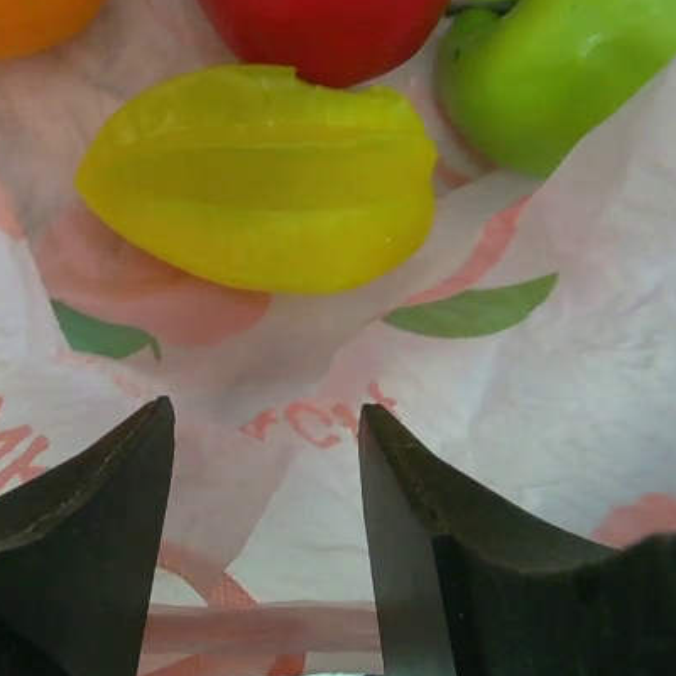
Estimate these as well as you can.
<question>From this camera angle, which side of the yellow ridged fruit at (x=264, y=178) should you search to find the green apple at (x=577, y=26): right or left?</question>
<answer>Right.</answer>
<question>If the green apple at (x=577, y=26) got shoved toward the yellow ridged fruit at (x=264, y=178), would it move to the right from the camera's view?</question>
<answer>No.</answer>
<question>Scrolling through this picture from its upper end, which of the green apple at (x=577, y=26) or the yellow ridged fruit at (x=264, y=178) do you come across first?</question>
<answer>The green apple.</answer>
